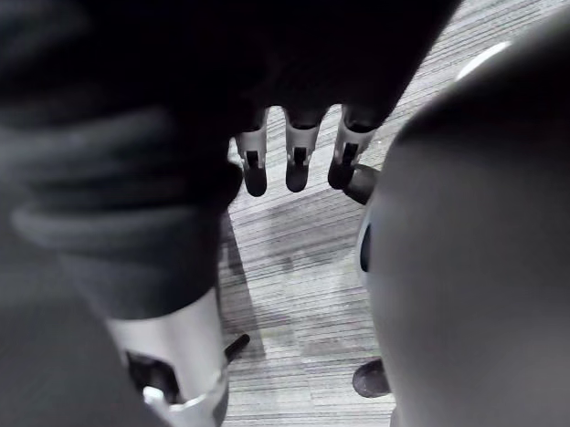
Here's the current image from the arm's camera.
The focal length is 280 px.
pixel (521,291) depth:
89 millimetres
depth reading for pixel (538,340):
82 millimetres
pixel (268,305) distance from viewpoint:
647 millimetres
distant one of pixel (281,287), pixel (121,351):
Pixel (281,287)
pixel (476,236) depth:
105 millimetres
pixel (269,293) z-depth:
644 millimetres
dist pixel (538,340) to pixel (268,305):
604 millimetres
